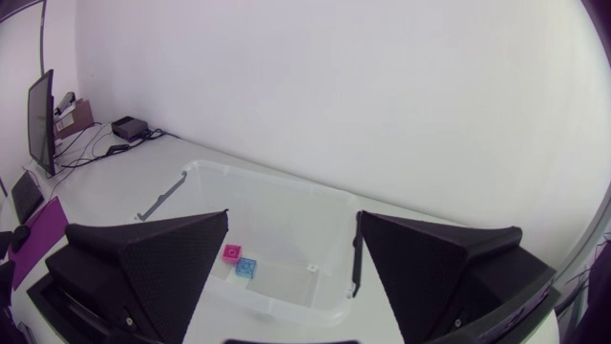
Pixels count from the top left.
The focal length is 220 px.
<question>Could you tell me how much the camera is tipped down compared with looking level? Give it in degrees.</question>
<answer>34 degrees</answer>
